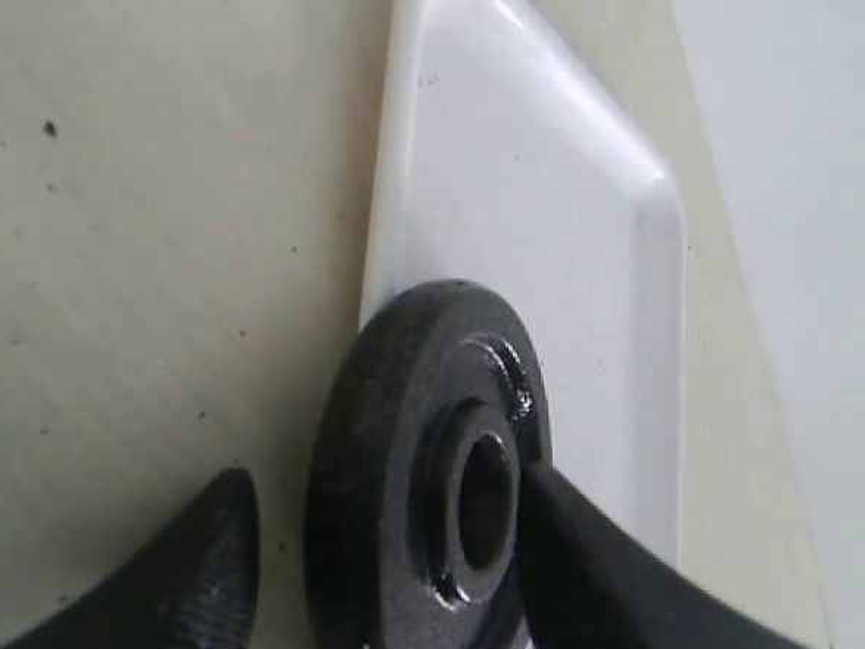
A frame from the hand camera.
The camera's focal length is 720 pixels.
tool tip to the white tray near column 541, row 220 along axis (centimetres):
11.7
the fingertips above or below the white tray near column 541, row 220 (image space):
below
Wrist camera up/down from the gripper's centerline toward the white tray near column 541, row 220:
up
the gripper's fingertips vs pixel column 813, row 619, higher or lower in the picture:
higher
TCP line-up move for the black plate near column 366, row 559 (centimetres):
0.3 to the left, 0.5 down
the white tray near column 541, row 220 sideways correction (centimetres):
4.8 to the right
